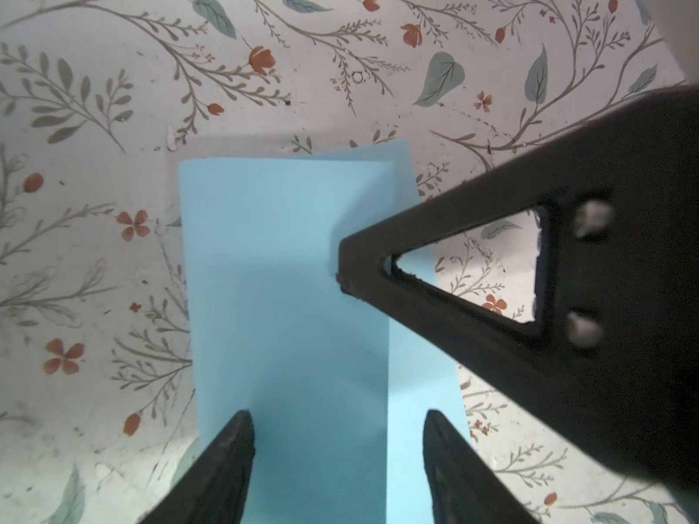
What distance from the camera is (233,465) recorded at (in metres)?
0.08

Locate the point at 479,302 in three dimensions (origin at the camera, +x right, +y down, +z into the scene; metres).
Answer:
(0.066, 0.020, 0.155)

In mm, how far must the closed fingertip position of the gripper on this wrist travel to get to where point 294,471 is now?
23

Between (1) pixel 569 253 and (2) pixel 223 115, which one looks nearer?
(1) pixel 569 253

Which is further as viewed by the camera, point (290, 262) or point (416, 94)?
point (416, 94)

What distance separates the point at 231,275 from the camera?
10.1 centimetres

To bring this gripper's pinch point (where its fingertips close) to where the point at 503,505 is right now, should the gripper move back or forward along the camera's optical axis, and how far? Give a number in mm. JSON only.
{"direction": "back", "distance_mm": 34}

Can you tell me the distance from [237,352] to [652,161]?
113 mm

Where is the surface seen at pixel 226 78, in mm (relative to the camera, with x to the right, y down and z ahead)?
(-55, -77, 128)

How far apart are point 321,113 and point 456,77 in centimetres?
7.6

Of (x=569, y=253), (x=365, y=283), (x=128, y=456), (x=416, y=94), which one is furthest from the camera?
(x=416, y=94)

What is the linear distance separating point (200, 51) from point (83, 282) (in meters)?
0.10

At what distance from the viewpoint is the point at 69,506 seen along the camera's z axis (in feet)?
0.36

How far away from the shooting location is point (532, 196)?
2.55 inches

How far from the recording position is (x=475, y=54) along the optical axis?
0.522 ft

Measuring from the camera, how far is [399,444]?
142 mm

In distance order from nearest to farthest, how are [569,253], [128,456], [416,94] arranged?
[569,253] → [128,456] → [416,94]

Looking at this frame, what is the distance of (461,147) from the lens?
15.5 centimetres

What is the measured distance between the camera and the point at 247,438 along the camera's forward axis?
0.287ft

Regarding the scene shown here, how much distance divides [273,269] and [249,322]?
0.02 meters

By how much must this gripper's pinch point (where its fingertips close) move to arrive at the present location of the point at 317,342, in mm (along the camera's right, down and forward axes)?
(-7, -24, 8)

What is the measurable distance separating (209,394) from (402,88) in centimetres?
15.4

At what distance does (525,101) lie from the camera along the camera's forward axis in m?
0.17

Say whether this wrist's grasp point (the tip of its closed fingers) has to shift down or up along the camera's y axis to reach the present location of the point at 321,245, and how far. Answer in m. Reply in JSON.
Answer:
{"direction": "up", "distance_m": 0.056}

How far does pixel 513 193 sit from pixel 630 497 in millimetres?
214

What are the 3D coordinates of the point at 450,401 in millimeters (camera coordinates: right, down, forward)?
(49, 65, 148)

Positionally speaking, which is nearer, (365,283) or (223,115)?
(365,283)
